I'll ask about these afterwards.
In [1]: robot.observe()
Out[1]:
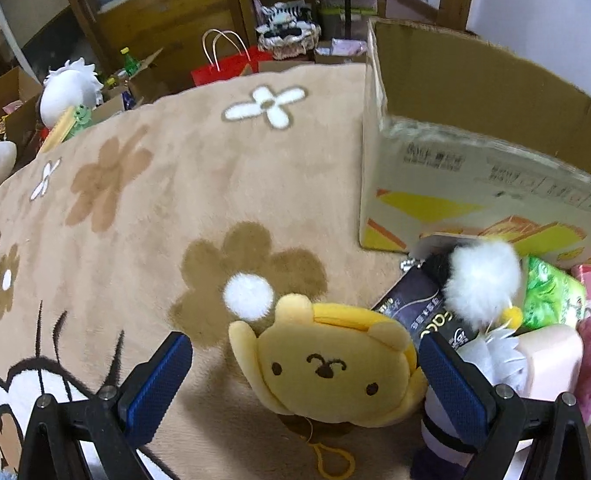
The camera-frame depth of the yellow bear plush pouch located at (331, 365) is 11.3 cm.
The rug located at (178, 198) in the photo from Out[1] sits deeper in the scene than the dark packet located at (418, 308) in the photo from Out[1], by 8.5 cm.
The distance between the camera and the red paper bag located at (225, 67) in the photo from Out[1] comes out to 63.2 cm.
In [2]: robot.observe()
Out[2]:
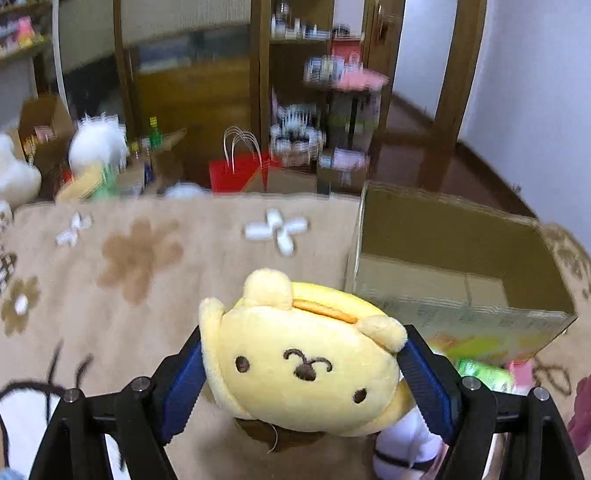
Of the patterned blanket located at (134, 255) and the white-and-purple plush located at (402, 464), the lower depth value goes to the white-and-purple plush.
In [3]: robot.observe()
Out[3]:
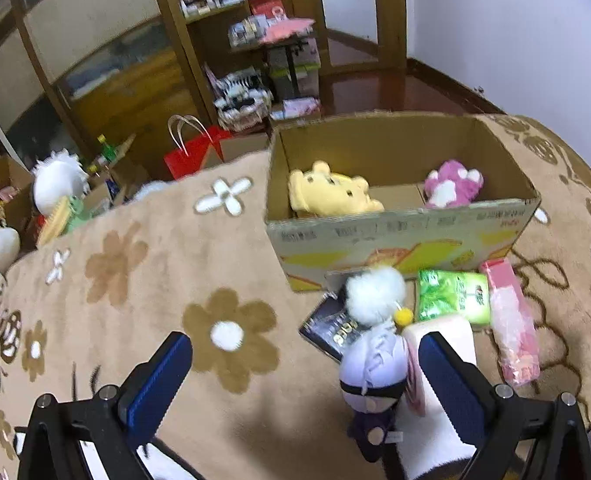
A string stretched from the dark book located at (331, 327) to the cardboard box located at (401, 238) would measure 10.0 cm.
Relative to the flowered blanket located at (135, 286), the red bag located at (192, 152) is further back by 47.5 cm.
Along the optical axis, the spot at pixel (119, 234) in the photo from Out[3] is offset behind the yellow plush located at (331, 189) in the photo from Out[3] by 10.8 cm.
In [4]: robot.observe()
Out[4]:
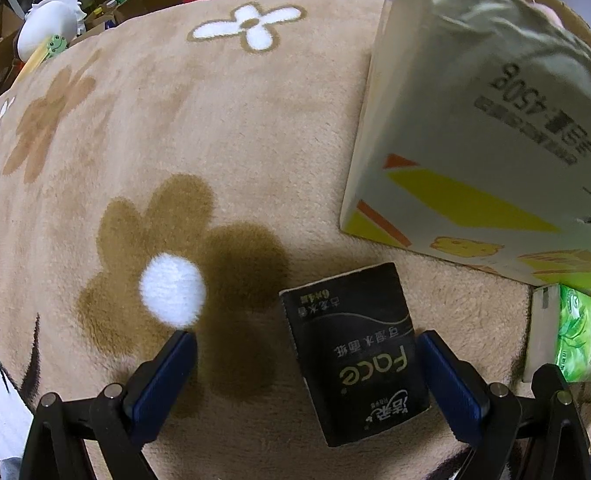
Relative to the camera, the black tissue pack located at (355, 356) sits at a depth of 8.7 cm.
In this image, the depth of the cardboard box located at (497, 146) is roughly 3.7 cm.
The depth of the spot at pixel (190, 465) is 9.2 cm.
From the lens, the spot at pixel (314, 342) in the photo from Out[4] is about 8.9 cm away.
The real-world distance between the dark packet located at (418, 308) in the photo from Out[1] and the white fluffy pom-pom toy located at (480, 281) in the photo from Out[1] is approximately 4.0 cm.
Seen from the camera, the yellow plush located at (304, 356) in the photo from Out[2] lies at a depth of 8.9 cm.
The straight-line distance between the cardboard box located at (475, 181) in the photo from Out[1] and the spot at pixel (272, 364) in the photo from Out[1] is 12.8 cm.
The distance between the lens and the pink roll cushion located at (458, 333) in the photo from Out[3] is 16.9 cm.
